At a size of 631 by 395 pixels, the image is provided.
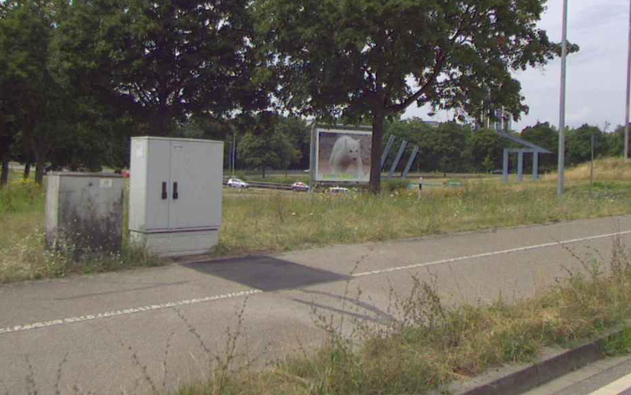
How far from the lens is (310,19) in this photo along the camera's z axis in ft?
81.6

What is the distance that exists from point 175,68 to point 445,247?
2510 cm

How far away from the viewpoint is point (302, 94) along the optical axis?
28.9 m

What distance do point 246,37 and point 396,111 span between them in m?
9.17

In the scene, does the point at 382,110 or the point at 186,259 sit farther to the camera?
the point at 382,110

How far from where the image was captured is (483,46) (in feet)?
90.9

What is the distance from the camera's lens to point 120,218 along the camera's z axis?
291 inches

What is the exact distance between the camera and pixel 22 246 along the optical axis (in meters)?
7.68

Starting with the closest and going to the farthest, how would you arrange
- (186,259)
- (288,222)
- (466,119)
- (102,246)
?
(102,246) → (186,259) → (288,222) → (466,119)

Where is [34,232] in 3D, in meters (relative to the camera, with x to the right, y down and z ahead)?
(-3.40, 0.42, 7.84)

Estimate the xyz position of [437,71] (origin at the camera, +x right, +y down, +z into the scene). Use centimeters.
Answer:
(551, -554, 3096)

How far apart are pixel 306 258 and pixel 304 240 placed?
5.07ft

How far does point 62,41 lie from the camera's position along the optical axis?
1173 inches

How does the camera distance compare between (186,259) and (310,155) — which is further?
(310,155)

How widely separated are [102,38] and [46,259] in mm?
25151

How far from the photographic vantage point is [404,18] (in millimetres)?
24784

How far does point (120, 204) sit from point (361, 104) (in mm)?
23499

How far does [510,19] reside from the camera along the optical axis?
2781 centimetres

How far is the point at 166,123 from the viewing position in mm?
32871

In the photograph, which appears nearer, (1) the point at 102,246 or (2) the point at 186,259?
(1) the point at 102,246

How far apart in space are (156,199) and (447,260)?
12.0ft

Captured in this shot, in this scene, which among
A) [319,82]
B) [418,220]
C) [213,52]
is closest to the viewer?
[418,220]

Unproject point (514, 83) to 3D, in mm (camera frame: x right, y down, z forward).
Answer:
(7949, -4453, 27575)
